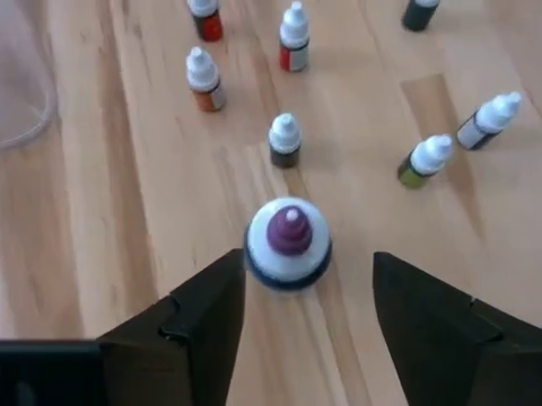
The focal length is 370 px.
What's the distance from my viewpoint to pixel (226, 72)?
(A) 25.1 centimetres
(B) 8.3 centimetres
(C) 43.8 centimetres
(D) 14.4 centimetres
(A) 25.1 centimetres
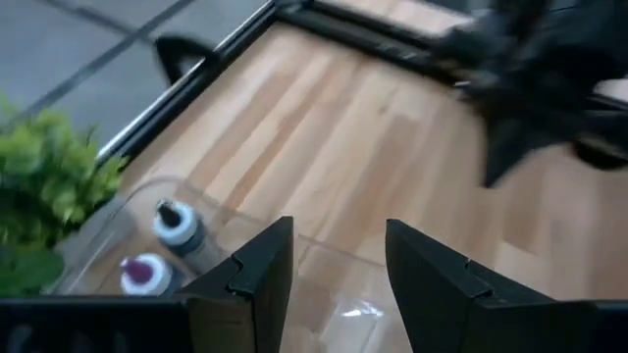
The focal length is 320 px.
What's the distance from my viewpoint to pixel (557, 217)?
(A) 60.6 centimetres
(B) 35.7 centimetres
(B) 35.7 centimetres
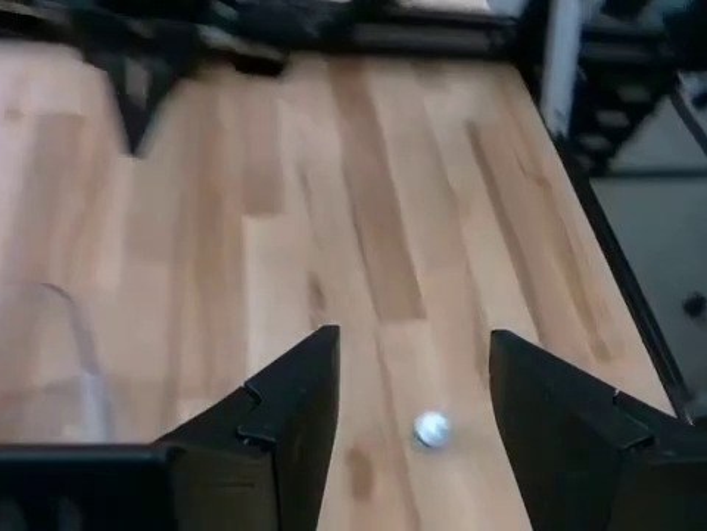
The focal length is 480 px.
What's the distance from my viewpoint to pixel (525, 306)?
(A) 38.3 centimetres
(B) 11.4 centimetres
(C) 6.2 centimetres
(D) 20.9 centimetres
(A) 38.3 centimetres
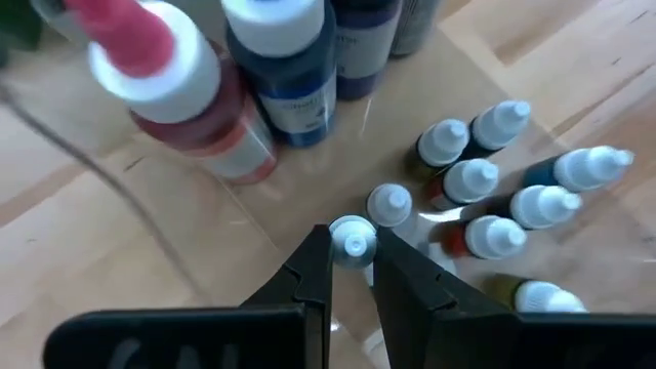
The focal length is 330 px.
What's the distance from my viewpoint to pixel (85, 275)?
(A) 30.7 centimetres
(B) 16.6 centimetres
(B) 16.6 centimetres
